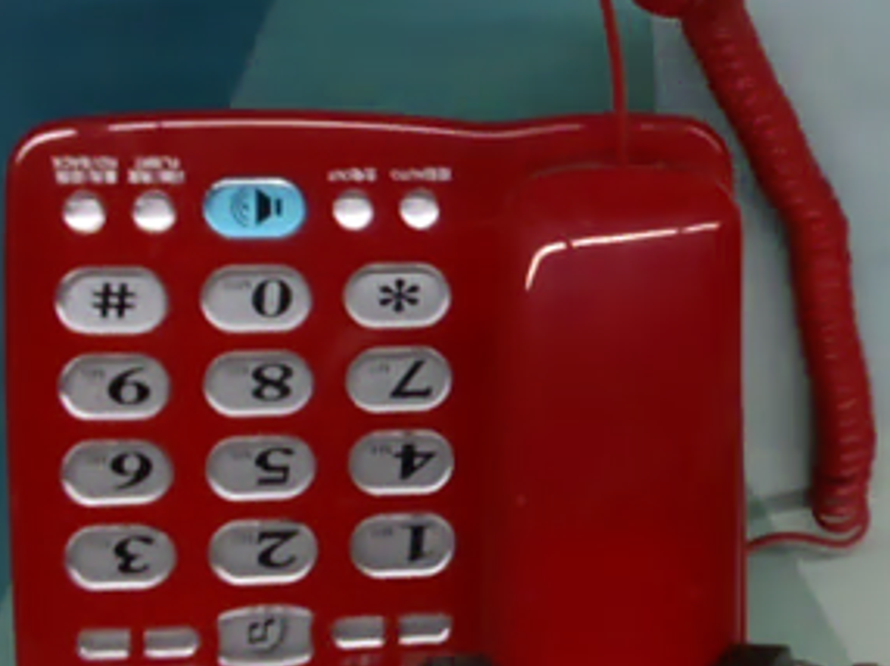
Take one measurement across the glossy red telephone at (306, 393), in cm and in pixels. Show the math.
Physical span: about 19.7 cm
Edge pixels: (9, 471), (847, 253)
Span in the image = sqrt((847 - 9)^2 + (471 - 253)^2) = 866 px
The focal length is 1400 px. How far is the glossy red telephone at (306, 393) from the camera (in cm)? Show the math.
Depth = focal length * physical span / span in the image = 1400 * 19.7 / 866 = 31.8 cm
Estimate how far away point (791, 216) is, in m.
0.339
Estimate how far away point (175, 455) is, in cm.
30.3
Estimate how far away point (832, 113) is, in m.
0.342
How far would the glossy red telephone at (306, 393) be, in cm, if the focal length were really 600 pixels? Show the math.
Depth = focal length * physical span / span in the image = 600 * 19.7 / 866 = 13.6 cm
